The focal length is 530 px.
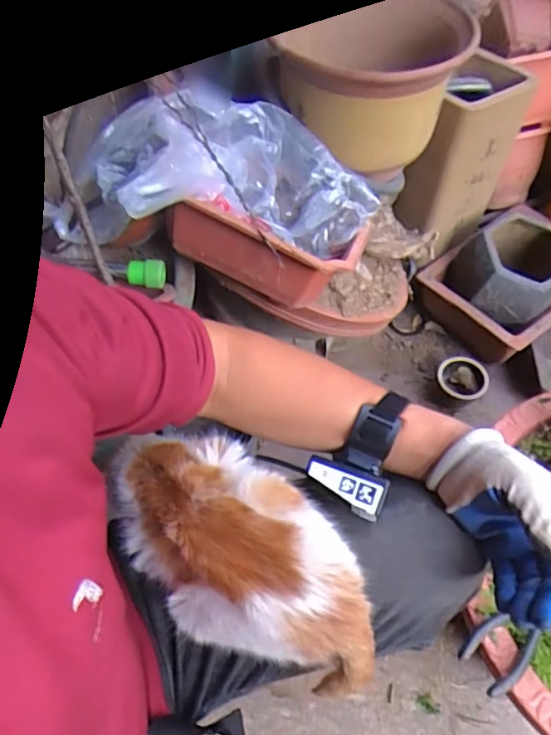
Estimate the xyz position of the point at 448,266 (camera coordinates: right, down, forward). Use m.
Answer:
(0.323, -0.188, 0.987)

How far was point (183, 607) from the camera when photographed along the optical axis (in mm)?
369

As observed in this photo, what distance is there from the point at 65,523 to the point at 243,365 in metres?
0.213

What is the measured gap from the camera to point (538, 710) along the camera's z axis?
0.487 m

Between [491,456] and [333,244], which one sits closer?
[491,456]

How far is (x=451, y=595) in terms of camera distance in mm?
429

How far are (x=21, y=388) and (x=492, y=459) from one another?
0.329m

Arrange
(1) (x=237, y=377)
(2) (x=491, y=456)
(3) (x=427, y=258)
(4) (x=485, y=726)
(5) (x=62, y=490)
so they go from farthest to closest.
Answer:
(3) (x=427, y=258) > (4) (x=485, y=726) > (1) (x=237, y=377) > (2) (x=491, y=456) > (5) (x=62, y=490)

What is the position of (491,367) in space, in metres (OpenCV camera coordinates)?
(0.416, -0.001, 1.018)

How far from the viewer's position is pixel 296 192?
77.2 cm

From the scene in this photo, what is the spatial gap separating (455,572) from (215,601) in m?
0.200

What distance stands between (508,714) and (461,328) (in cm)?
61.7

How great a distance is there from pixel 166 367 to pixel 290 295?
373mm

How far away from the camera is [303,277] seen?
0.681 m

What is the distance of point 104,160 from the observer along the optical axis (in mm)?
743

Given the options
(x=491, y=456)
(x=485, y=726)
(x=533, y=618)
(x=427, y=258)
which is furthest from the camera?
(x=427, y=258)

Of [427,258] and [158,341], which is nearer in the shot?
[158,341]

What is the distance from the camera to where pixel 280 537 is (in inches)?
13.80

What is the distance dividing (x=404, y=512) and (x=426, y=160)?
0.628 m

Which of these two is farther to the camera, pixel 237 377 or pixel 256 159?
pixel 256 159

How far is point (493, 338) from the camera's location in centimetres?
93.1

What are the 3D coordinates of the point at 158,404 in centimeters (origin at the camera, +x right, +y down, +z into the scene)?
(-8.3, 2.6, 37.6)

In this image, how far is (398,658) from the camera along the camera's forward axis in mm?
757
